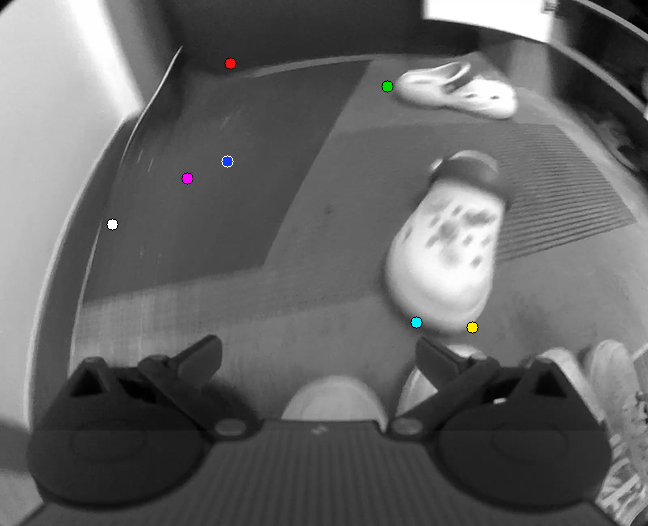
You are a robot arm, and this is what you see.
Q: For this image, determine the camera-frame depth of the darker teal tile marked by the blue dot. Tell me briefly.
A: Its depth is about 44.8 cm.
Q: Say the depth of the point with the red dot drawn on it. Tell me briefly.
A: 66.1 cm from the camera.
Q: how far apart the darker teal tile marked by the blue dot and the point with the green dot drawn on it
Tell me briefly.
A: Just about 38.1 cm.
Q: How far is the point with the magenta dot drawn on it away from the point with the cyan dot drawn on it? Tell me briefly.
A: 40.0 cm or so.
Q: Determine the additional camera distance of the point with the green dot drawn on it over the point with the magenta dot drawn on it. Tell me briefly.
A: Something like 11.4 cm.
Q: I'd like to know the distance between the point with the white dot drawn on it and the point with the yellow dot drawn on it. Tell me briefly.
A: Close to 53.5 cm.
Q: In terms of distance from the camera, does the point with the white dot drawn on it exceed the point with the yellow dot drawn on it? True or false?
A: true
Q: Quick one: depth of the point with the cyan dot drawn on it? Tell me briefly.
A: 28.8 cm, roughly.
